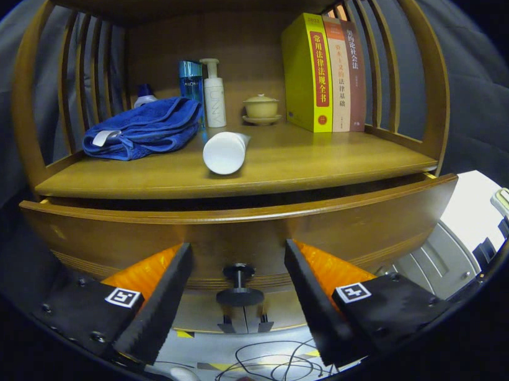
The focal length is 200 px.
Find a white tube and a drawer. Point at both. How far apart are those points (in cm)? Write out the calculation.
White tube: pixel (224, 152), depth ≈ 18.6 cm
Drawer: pixel (146, 232), depth ≈ 13.6 cm
Gap in the image plane ≈ 9.3 cm
Depth gap = 18.6 − 13.6 = 5.0 cm
Total distance = √(gap in the image plane² + depth gap²) = √(9.3² + 5.0²) = 10.6 cm
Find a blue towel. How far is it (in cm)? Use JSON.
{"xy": [146, 127], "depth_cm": 27.7}
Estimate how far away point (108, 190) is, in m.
0.186
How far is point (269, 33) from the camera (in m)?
0.436
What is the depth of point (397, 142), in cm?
27.3
